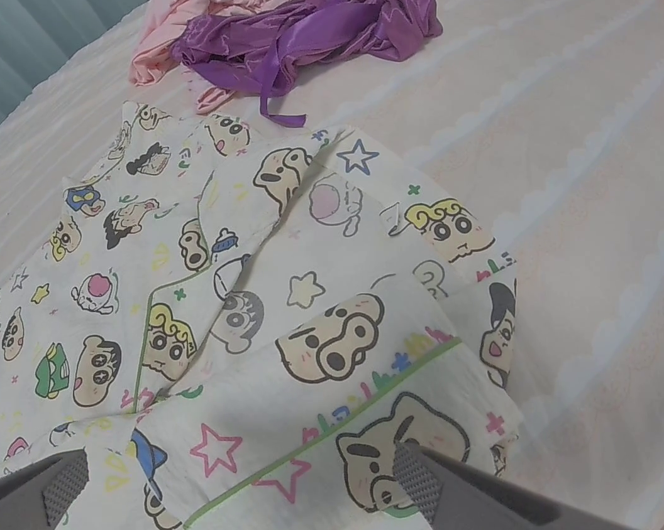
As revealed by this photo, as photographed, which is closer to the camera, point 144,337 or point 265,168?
point 144,337

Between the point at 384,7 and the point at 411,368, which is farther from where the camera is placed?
the point at 384,7

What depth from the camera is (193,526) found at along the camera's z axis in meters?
0.108

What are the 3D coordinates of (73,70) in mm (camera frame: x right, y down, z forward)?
(-621, -534, 598)

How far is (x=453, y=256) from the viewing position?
0.177 metres

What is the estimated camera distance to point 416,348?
0.137 metres

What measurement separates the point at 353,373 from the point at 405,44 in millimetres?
280

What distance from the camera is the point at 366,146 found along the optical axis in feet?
0.695

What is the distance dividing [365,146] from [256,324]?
0.433 ft

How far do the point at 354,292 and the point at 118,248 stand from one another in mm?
187

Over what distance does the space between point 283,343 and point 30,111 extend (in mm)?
954

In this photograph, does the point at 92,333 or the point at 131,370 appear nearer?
the point at 131,370

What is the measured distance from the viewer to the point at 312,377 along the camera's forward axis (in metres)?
0.139

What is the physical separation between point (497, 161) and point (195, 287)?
0.211 meters

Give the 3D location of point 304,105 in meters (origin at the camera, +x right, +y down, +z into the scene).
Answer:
(-0.018, -0.139, 0.274)

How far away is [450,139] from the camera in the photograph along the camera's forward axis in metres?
0.226

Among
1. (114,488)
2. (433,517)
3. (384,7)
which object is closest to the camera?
(433,517)

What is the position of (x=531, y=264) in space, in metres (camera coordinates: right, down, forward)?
(0.109, -0.002, 0.173)

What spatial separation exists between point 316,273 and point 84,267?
0.204 metres

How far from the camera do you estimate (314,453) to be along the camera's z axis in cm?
12.3

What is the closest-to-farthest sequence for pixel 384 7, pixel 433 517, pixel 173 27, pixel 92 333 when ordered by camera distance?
pixel 433 517
pixel 92 333
pixel 384 7
pixel 173 27

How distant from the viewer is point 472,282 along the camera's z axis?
0.169 m

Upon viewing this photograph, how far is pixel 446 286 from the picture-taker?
16.8 cm
